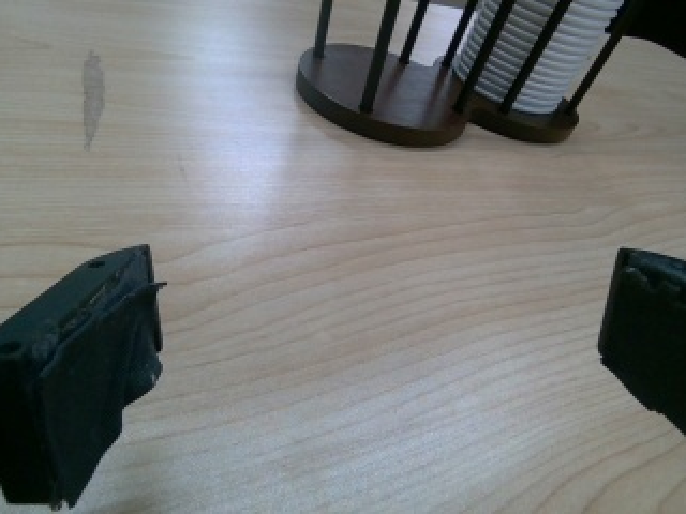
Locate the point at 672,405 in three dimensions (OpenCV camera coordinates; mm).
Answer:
(53, 24, 76)

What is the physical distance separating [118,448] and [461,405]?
0.10 meters

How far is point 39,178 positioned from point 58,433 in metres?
0.14

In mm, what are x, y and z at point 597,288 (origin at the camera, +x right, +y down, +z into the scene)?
(112, 14, 206)

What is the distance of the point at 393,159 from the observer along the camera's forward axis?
0.24 metres

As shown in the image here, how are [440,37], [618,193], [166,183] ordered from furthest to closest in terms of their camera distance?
[440,37] → [618,193] → [166,183]

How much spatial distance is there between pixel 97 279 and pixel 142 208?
0.10 meters

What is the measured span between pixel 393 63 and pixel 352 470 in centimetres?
26.5

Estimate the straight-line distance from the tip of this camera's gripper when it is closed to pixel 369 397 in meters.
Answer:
0.04

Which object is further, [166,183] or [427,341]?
[166,183]

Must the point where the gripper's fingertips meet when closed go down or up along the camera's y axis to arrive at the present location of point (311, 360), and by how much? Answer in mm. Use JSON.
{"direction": "down", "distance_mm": 24}

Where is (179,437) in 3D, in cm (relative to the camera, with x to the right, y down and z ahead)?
(-4.1, 4.5, 11.4)

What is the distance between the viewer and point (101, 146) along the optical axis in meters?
0.19

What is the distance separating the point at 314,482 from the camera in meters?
0.12

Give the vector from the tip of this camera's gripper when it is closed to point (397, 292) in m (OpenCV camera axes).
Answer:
(0.013, 0.005, 0.058)

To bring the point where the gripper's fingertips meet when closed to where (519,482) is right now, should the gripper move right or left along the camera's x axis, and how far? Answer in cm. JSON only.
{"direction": "right", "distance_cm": 4.2}

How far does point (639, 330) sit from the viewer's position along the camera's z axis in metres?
0.08

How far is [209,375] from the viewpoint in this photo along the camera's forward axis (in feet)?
0.42

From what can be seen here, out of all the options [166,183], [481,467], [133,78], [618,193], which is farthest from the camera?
[618,193]

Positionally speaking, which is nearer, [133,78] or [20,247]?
[20,247]

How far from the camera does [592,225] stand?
245 mm

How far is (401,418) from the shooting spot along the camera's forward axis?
13.5cm

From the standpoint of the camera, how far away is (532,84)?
0.29 metres

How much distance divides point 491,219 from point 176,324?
153mm

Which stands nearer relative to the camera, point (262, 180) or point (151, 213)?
point (151, 213)

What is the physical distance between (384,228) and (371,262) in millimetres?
23

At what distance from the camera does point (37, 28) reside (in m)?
0.24
